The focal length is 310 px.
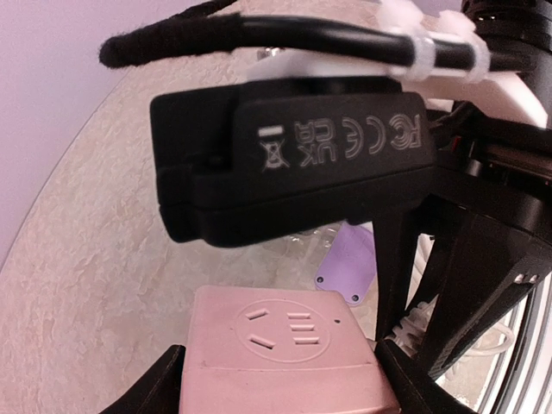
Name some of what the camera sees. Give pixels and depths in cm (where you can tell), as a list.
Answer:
- white bracket (448, 65)
- black box (293, 164): 4.5 cm

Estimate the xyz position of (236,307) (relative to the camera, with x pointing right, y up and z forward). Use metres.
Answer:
(-0.014, -0.034, 0.100)

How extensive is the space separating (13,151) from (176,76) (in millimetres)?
316

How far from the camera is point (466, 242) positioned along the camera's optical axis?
0.072 metres

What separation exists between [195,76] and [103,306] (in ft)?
1.254

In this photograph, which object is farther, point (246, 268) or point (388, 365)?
point (246, 268)

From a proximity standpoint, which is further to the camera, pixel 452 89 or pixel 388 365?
pixel 388 365

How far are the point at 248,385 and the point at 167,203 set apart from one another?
5.2 cm

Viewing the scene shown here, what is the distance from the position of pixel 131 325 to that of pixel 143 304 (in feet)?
0.102

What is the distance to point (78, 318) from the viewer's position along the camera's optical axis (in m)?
0.325

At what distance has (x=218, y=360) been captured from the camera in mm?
77

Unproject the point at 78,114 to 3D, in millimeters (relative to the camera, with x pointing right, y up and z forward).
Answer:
(-367, 172, 462)

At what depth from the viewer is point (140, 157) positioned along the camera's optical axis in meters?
0.414

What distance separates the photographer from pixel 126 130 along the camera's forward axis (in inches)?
17.62

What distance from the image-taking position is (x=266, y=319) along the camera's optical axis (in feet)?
0.314

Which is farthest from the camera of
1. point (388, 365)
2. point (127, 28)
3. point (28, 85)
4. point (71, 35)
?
point (127, 28)

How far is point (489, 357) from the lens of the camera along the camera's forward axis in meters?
0.231

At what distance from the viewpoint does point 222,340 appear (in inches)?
3.32
